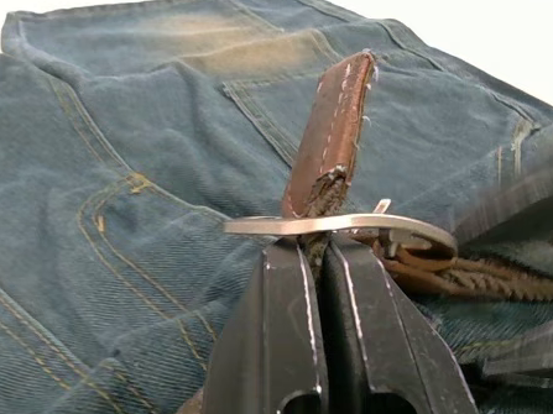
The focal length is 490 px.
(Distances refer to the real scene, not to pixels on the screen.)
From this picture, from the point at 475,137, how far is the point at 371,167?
68 mm

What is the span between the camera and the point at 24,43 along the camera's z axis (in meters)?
0.357

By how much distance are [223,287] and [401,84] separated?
8.18 inches

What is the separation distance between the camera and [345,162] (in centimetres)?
9.7

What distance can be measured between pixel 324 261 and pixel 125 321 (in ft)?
0.351

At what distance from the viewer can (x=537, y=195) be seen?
134 millimetres

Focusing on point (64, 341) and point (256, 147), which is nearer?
point (64, 341)

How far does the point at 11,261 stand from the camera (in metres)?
0.194

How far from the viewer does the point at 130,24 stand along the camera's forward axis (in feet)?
1.359

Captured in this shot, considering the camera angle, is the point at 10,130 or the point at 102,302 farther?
the point at 10,130

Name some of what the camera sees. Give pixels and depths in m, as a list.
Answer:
- buckle (337, 224): 0.090 m

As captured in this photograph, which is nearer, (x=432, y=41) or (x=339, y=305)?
(x=339, y=305)

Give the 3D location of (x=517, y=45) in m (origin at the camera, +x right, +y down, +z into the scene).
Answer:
(0.198, -0.133, 0.401)

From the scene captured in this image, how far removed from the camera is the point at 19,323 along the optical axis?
170 millimetres

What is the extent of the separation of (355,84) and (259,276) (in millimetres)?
56

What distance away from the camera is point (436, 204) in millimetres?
216

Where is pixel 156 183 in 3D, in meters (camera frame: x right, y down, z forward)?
(-0.056, -0.011, 0.228)

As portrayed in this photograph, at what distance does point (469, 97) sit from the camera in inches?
12.09
